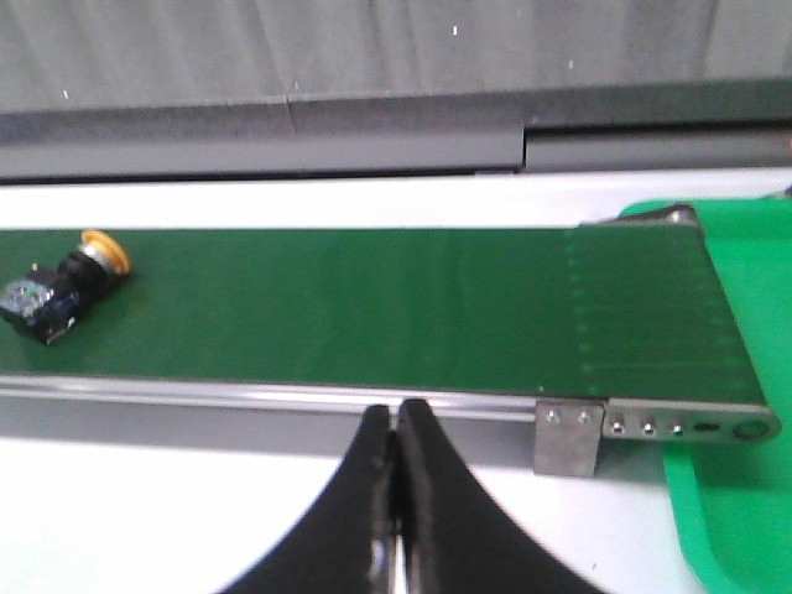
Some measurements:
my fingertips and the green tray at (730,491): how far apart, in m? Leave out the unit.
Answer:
0.300
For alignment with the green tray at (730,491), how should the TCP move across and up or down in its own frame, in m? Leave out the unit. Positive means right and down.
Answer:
+0.182, +0.156
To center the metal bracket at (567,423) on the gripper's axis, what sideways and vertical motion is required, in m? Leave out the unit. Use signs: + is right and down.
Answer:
+0.088, +0.113
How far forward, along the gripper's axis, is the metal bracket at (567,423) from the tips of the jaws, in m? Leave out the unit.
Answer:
0.180
